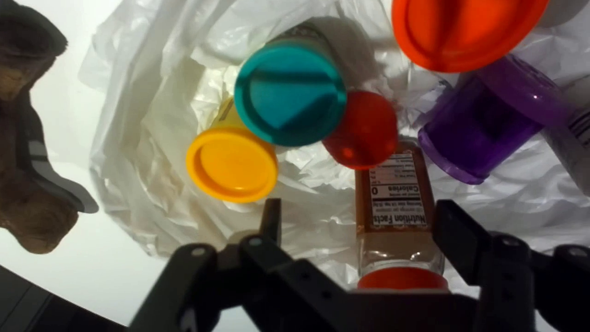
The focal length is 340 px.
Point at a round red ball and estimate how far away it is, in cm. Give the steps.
Pixel: (363, 129)
Endpoints: (348, 167), (384, 97)
Span in the image = sqrt((384 - 348)^2 + (167 - 97)^2) = 79 px
Physical span: about 4.2 cm
Depth = focal length * physical span / span in the image = 340 * 4.2 / 79 = 18.1 cm
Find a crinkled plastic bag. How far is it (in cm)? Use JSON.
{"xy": [156, 120], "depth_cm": 18.6}
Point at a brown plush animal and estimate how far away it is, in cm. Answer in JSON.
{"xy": [29, 209], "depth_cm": 26.1}
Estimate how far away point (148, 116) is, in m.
0.180
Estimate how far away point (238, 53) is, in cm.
15.9
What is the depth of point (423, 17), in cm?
12.7
